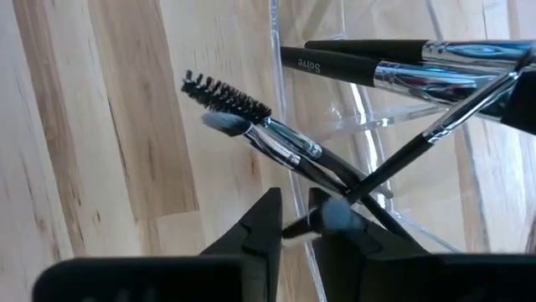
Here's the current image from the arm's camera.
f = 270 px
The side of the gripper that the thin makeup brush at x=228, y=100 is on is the left.
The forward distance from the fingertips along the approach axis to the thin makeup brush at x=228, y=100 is 0.013 m.
